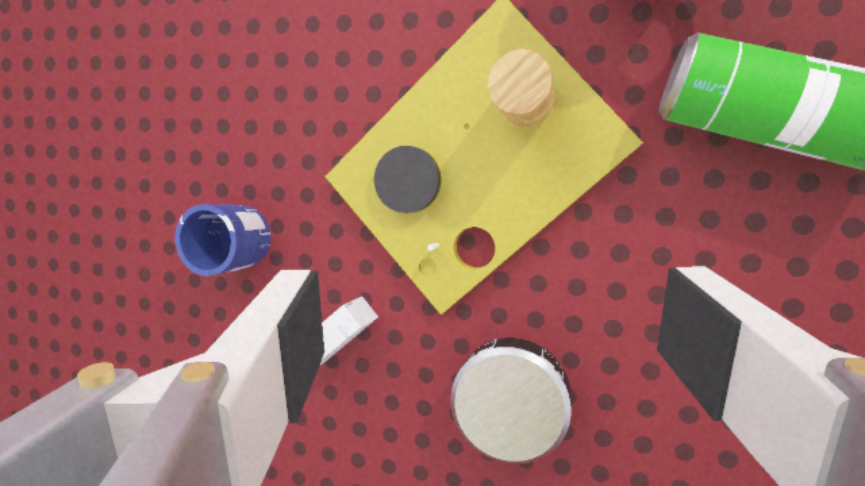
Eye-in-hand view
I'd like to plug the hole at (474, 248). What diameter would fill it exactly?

0.032 meters.

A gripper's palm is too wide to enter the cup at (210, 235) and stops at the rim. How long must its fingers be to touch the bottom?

0.046 meters.

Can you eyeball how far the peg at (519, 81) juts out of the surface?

0.055 meters.

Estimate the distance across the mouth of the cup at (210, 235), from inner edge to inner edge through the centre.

0.047 meters.

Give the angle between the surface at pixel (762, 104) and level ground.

23 deg.

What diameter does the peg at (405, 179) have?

0.050 meters.

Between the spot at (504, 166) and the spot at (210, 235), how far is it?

0.256 meters.

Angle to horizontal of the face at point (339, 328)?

0 deg.

